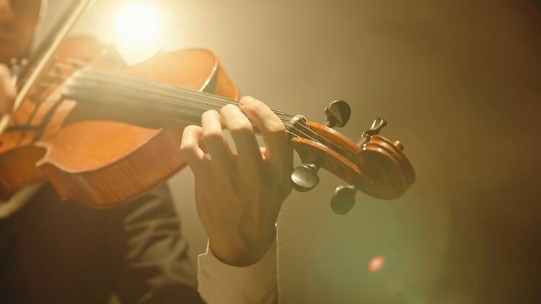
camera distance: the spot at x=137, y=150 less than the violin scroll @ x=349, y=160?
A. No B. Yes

A

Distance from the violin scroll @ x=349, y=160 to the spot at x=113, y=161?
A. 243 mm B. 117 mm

A

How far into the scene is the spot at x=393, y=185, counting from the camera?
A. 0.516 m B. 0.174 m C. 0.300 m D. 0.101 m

C

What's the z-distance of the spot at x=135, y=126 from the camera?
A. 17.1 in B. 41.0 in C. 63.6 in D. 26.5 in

A

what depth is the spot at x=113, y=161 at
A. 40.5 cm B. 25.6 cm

A

